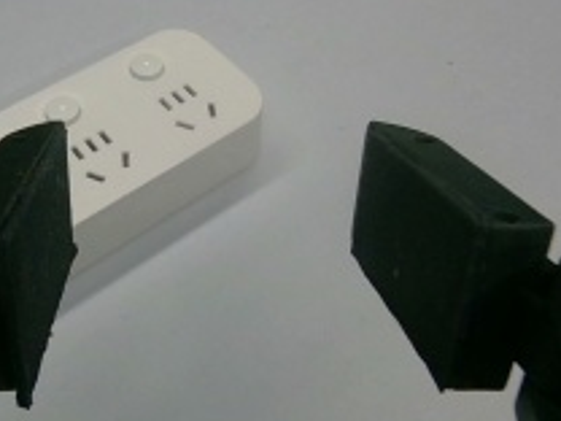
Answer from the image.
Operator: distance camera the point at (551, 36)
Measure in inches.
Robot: 13.1 in
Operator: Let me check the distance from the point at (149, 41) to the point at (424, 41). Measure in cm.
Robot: 14.9 cm
